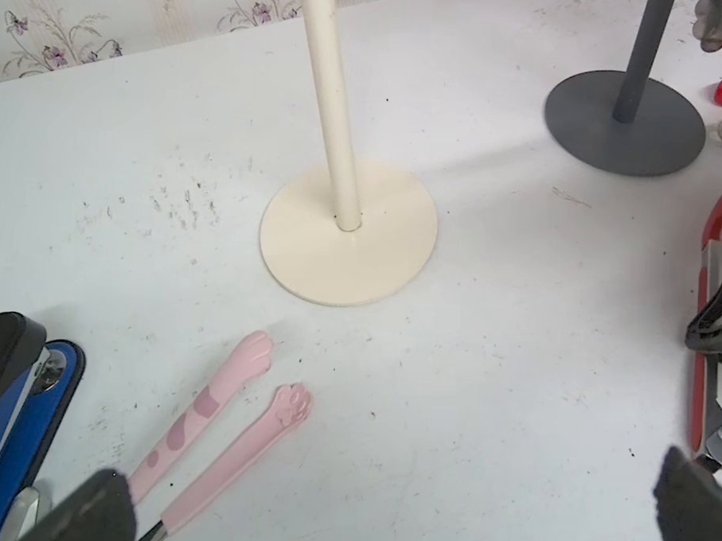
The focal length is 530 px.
Q1. 200 millimeters: is the spot at pixel (38, 425) farther than that from the camera? Reply YES or NO.
A1. YES

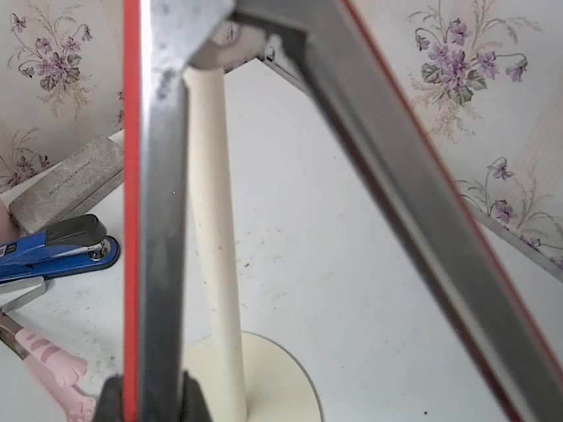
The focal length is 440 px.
Q2. 100 millimeters: is the spot at pixel (160, 79) farther than that from the camera? Reply YES or NO.
A2. NO

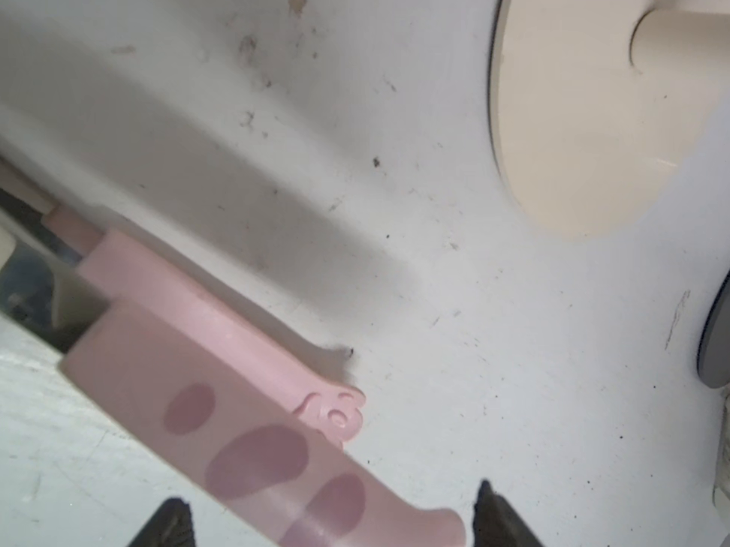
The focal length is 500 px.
Q3. 370 millimeters: is the spot at pixel (359, 374) farther than that from the camera? Reply YES or NO.
A3. NO

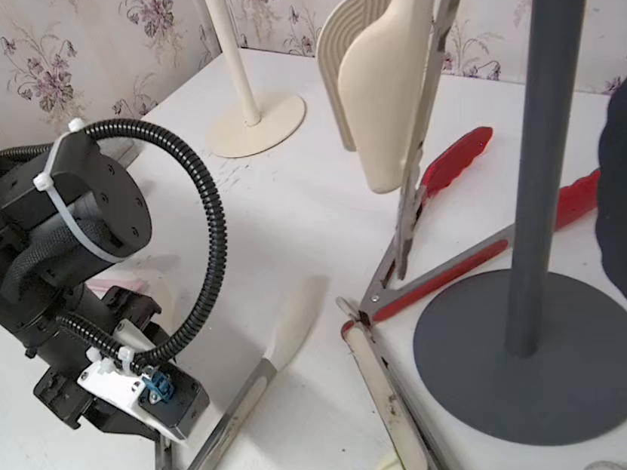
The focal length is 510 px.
Q4. 300 millimeters: is the spot at pixel (551, 353) farther than that from the camera? Reply YES or NO.
A4. YES

